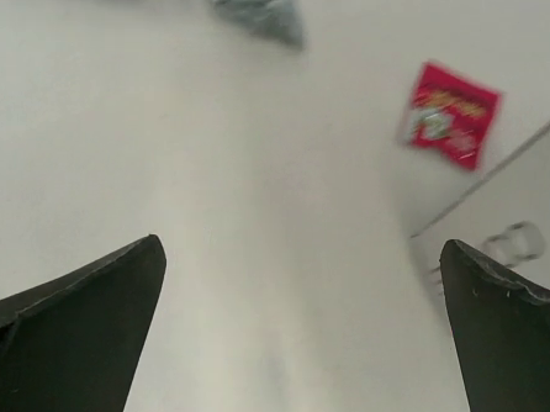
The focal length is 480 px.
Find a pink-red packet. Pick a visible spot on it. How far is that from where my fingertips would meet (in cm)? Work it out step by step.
Where the fingertips would meet: at (301, 251), depth ≈ 14.9 cm
Pink-red packet: at (451, 112), depth ≈ 48.6 cm
Ahead = object depth − fingertip depth = 48.6 − 14.9 = 33.7 cm
Right of the fingertips ≈ 13.7 cm
Down from the fingertips ≈ -10.2 cm
Straight-line distance = √(ahead² + right² + down²) = √(33.7² + 13.7² + (-10.2)²) = 37.8 cm
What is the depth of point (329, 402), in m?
0.383
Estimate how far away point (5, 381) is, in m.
0.077
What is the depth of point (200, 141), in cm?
43.9
